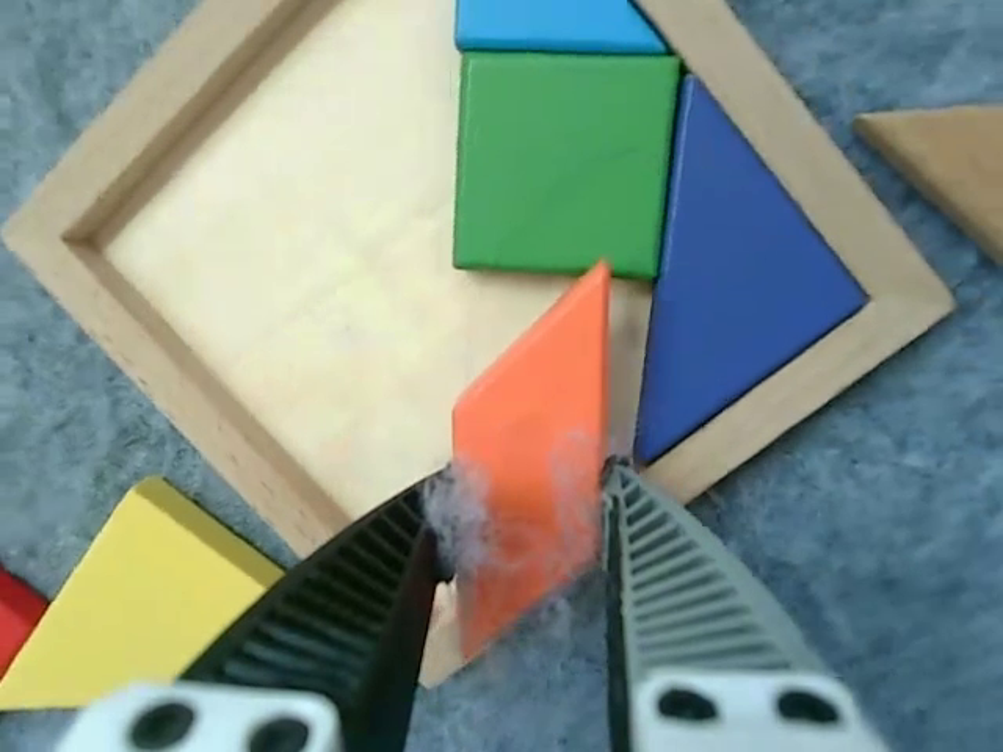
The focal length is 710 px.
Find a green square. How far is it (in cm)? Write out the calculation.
Pixel: (564, 165)
Opposite edges: (558, 272), (572, 53)
Size in the image = √((572 − 558)² + (272 − 53)²) = 219 px
Actual size ≈ 3.3 cm
Distance = focal length × actual size ÷ size in the image = 710 × 3.3 ÷ 219 = 10.7 cm
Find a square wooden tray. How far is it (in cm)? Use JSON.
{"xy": [284, 300], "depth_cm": 13.0}
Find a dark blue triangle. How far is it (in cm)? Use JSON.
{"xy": [737, 300], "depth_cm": 11.4}
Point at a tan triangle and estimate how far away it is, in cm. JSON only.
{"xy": [948, 165], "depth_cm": 10.6}
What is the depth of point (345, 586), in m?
0.097
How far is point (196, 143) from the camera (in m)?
0.126
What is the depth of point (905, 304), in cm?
11.1
